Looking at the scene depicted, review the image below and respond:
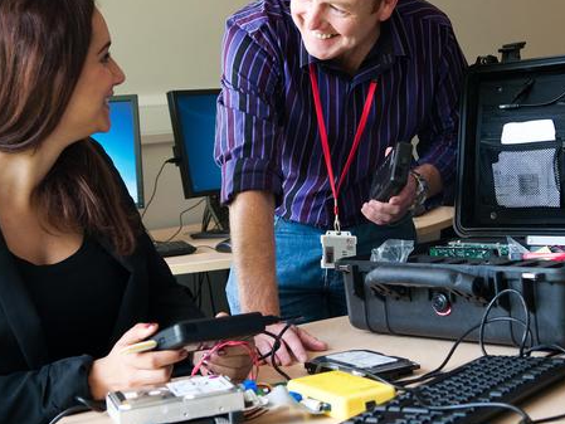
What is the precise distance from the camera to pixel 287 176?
2093 mm

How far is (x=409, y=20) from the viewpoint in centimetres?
213

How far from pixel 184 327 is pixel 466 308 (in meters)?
0.56

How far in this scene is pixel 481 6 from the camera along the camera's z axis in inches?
185

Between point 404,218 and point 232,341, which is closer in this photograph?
point 232,341

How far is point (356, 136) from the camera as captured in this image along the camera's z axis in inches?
80.5

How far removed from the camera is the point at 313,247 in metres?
2.06

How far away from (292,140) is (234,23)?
27cm

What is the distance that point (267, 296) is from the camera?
1802mm

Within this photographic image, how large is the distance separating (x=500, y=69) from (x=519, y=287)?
64cm

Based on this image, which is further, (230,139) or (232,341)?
(230,139)

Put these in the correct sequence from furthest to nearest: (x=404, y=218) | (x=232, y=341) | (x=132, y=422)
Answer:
(x=404, y=218), (x=232, y=341), (x=132, y=422)

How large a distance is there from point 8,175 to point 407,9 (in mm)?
997

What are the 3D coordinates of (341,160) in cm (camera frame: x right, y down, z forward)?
(13, -11, 206)

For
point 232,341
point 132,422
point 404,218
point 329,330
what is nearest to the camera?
point 132,422

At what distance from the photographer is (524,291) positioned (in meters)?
1.49

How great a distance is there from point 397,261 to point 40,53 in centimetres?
72

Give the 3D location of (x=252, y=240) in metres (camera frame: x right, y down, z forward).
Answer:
(-0.06, 0.06, 1.84)

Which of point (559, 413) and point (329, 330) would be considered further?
point (329, 330)

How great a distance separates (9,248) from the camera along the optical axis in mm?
1603

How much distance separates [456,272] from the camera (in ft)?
5.09

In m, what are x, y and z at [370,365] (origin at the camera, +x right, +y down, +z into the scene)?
(0.13, 0.23, 1.42)

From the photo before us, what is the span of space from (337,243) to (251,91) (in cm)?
35
